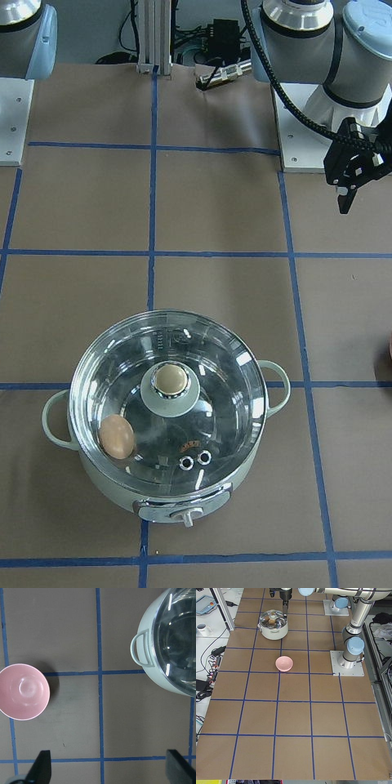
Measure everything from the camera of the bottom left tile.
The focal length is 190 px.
Q1. nearer the camera? the pot at x=152, y=675 or pixel x=94, y=664
A1. The pot at x=152, y=675 is closer.

Q2. How far is pixel x=135, y=668 from me, looking through this camera? Roughly is fine.
A2. 0.49m, roughly.

Q3. How far would I have to move to get from pixel x=135, y=668 to the pot at x=152, y=675 in a straight line? Roughly is fine.
A3. roughly 0.07m

Q4. what's the real distance pixel x=120, y=712 to pixel x=38, y=606
Roughly is fine.
A4. Approximately 0.34m.

Q5. If you measured straight from pixel x=94, y=664 to pixel x=82, y=697 with a ruler, what would you get? Roughly is fine.
A5. Best guess: 0.09m.

Q6. Find the depth of pixel x=38, y=606. Roughly is fine.
A6. Roughly 0.47m.

Q7. Estimate depth: pixel x=85, y=645. Roughly is fine.
A7. 0.48m from the camera.

